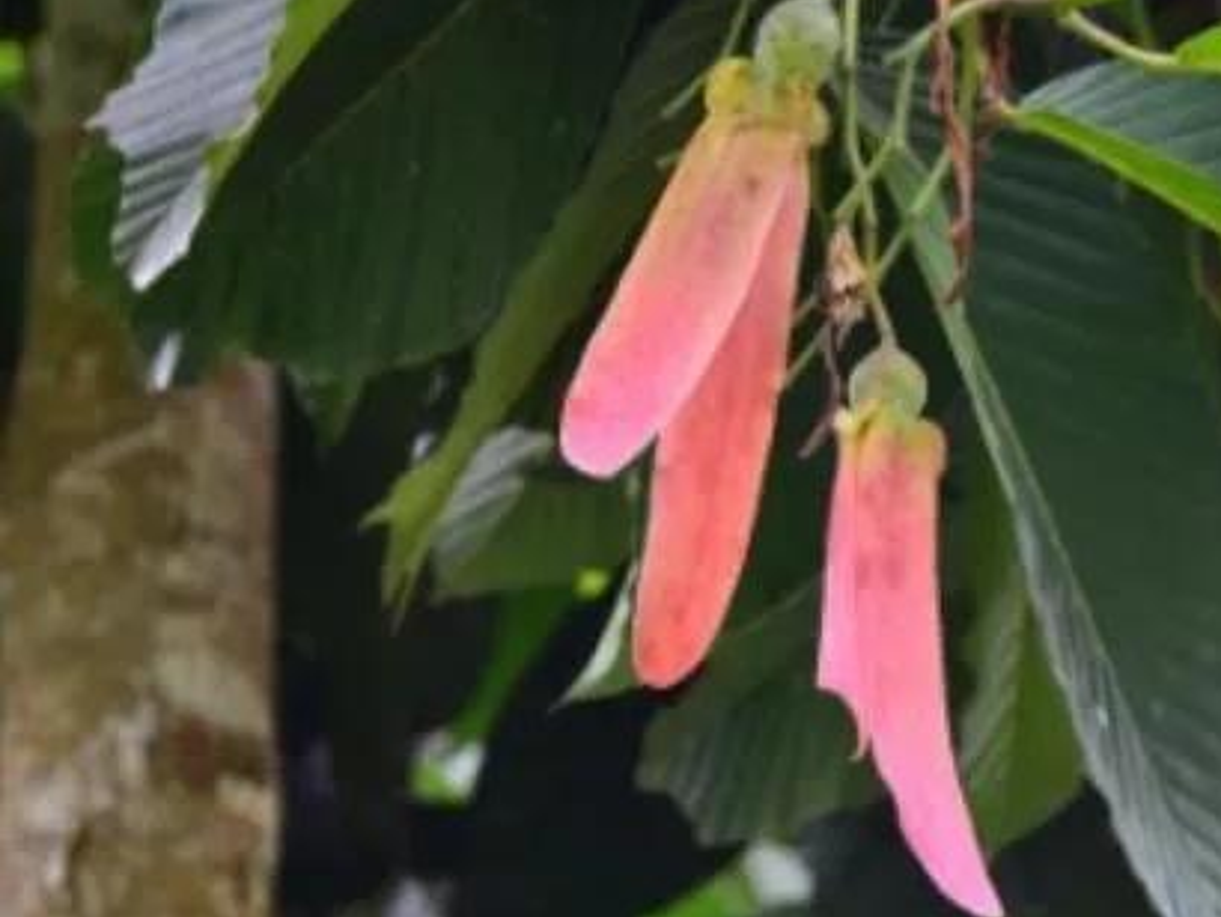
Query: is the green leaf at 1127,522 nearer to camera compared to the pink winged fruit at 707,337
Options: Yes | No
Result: No
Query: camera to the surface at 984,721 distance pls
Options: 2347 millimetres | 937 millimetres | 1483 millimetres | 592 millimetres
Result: 1483 millimetres
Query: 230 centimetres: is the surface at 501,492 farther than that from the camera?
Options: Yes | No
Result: No
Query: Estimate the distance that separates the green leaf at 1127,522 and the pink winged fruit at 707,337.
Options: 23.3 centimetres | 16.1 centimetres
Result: 23.3 centimetres
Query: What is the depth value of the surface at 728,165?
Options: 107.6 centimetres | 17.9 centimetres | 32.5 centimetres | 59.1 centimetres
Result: 107.6 centimetres
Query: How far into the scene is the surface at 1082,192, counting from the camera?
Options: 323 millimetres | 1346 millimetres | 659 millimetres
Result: 1346 millimetres
